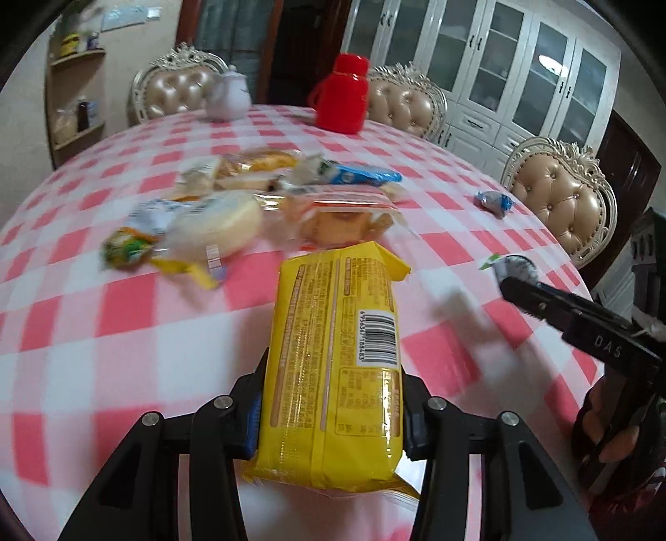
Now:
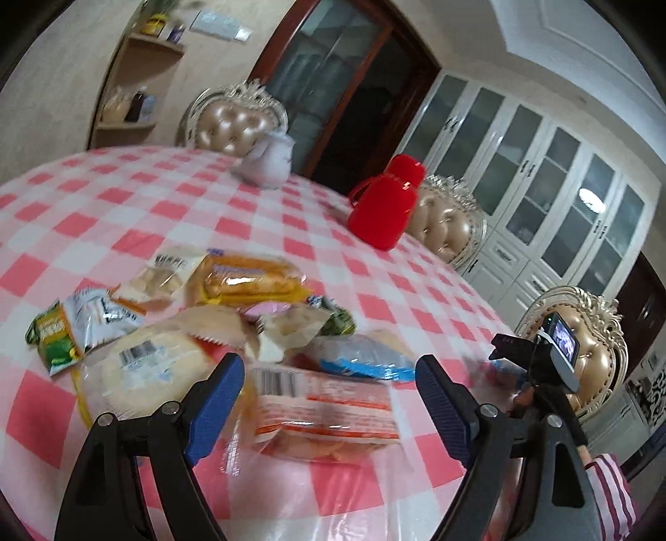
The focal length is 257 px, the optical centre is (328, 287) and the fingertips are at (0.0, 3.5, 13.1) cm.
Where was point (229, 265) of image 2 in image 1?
[238, 158]
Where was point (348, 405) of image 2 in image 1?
[354, 192]
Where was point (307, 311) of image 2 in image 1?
[307, 164]
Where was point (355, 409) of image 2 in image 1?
[360, 193]
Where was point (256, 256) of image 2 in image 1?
[254, 150]
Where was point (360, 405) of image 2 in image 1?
[363, 192]
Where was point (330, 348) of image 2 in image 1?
[330, 169]
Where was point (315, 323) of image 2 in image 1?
[316, 164]
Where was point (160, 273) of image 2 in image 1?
[192, 179]
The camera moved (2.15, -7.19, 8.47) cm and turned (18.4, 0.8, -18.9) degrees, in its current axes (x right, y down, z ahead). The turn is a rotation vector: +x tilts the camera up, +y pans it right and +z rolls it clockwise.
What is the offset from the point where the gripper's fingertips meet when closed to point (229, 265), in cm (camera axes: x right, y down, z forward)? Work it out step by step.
Match in image 1: (238, 158)
Lens distortion: significant, but it mostly cancels in the depth
With the camera's turn undone = (238, 158) rotated by (-18.4, -0.8, 18.9) degrees = (273, 229)
Shift in x = 273 - 229 = 44 px
Pixels from centre = 273 - 328 = -55 px
Depth = (focal length * move right - pixels from centre * move ahead) / shift = (257 * 2.15 - (-55) * 8.47) / 44 = (552.55 - (-465.85)) / 44 = 1018.4 / 44 = 23.1 cm
Right of the camera ≈ -9.5 cm
Down from the camera ≈ -2.1 cm
Offset = (right, down, depth) - fingertips = (-9.5, -2.1, 23.1) - (0.0, 3.5, 13.1) = (-9.5, -5.6, 10.0) cm
If I closed now, would that point be between the fingertips? no
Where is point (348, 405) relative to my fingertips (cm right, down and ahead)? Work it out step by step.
Match in image 1: (354, 192)
Lens distortion: too large to triangulate
Depth by eye ≈ 14.2 cm
Right of the camera ≈ 1.2 cm
Down from the camera ≈ 7.0 cm
Offset = (right, down, depth) - fingertips = (1.2, 7.0, 14.2) - (0.0, 3.5, 13.1) = (1.2, 3.5, 1.1) cm
If I closed now, would that point be between the fingertips? no
